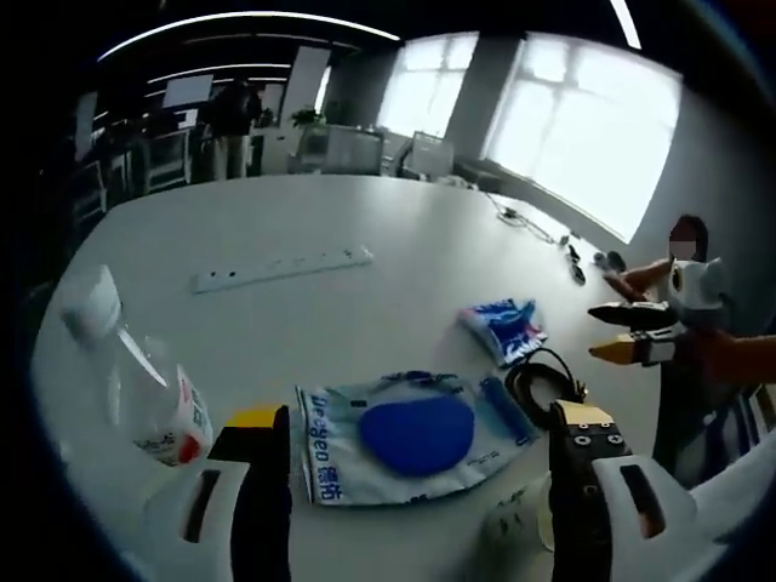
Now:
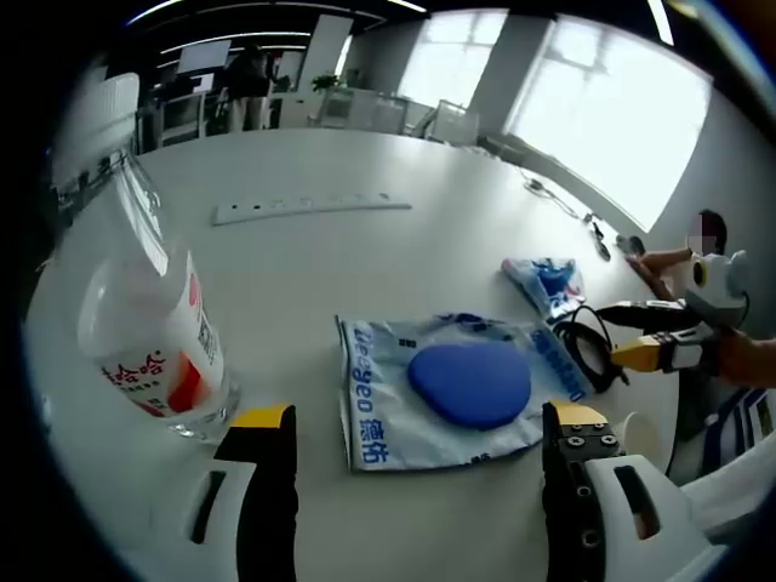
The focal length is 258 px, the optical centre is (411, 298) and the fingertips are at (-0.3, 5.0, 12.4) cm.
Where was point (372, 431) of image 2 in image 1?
[328, 476]
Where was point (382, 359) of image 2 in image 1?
[336, 418]
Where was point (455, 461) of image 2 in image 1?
[397, 500]
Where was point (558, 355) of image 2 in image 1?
[505, 403]
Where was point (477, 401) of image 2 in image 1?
[419, 451]
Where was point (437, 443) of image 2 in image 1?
[382, 486]
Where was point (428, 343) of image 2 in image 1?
[377, 402]
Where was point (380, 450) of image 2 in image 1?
[334, 490]
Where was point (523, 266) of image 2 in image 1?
[480, 313]
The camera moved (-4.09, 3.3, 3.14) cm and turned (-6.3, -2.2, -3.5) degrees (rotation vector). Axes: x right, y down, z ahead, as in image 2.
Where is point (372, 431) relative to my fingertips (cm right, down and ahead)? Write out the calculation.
Match in image 1: (328, 476)
Lens distortion: too large to triangulate
Estimated depth ≈ 13.6 cm
Right of the camera ≈ -2.3 cm
Down from the camera ≈ 7.8 cm
Offset = (right, down, depth) − fingertips = (-2.3, 7.8, 13.6) − (-0.3, 5.0, 12.4) = (-2.0, 2.8, 1.2) cm
Between the fingers? no
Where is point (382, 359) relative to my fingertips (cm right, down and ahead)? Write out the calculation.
Match in image 1: (336, 418)
Lens distortion: too large to triangulate
Estimated depth ≈ 17.5 cm
Right of the camera = (x − centre x) × depth / focal length = (382 − 411) × 17.5 / 258 = -2.0 cm
Down from the camera = (y − centre y) × depth / focal length = (359 − 298) × 17.5 / 258 = 4.1 cm
Offset = (right, down, depth) − fingertips = (-2.0, 4.1, 17.5) − (-0.3, 5.0, 12.4) = (-1.7, -0.9, 5.1) cm
Between the fingers? no
